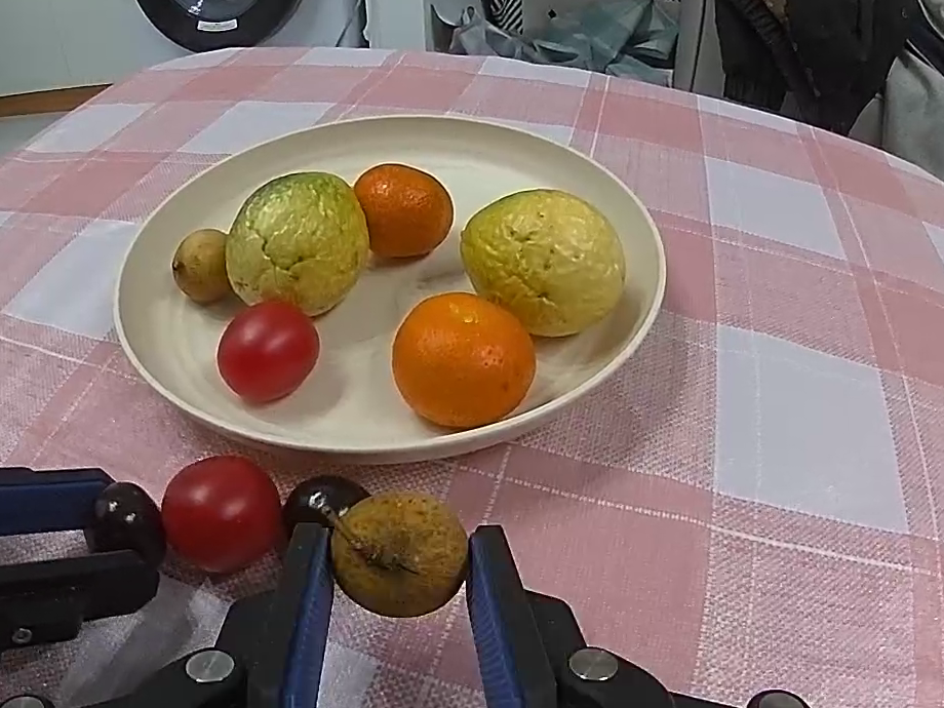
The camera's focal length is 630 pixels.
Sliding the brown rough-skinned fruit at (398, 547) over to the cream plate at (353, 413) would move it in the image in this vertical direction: up.
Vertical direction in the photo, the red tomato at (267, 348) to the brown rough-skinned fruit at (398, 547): down.
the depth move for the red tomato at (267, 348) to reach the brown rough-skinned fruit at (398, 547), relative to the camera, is closer
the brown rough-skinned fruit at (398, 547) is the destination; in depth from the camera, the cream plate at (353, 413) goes closer
